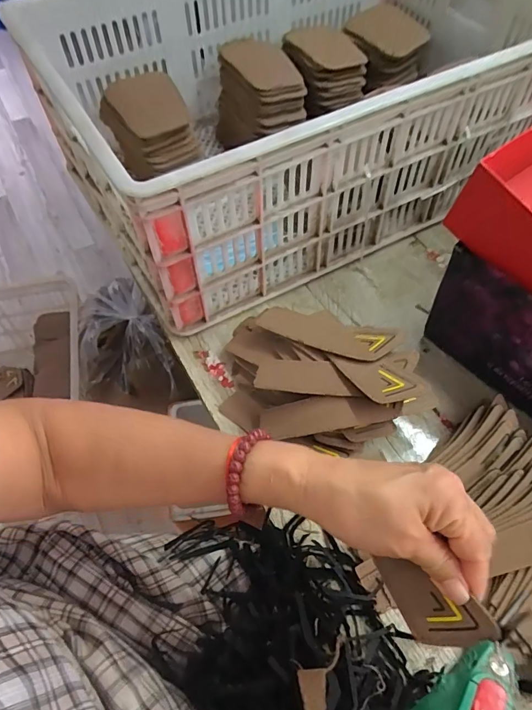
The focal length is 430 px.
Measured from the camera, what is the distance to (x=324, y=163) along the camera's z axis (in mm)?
498

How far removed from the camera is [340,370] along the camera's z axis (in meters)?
0.429

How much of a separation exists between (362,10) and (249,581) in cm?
97.3

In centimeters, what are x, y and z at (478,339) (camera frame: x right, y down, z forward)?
(22.7, -0.6, 46.9)

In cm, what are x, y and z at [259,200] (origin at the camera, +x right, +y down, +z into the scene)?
(-0.6, -14.3, 48.3)

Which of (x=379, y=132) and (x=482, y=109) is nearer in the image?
(x=379, y=132)

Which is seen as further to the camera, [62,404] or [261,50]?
[261,50]

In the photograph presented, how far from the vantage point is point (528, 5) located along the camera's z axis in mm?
648

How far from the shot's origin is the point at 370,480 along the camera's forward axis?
225 millimetres

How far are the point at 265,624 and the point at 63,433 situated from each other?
0.209 metres

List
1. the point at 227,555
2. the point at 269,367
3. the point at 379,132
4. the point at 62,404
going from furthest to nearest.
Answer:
the point at 379,132 → the point at 269,367 → the point at 227,555 → the point at 62,404

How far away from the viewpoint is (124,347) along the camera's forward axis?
37.92 inches

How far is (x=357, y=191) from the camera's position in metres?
0.569

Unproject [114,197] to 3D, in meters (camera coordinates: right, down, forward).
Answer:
(-0.165, -0.156, 0.526)

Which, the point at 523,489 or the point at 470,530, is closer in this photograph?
the point at 470,530

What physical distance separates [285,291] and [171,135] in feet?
0.887

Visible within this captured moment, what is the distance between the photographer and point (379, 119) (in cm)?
49.7

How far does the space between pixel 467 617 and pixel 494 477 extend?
0.176 meters

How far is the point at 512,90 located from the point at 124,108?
582 mm

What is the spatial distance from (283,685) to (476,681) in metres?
0.157

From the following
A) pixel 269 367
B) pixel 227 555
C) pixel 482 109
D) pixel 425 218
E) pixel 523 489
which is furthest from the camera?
pixel 425 218

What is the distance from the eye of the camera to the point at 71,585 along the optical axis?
353 millimetres

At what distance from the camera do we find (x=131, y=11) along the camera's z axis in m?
0.731
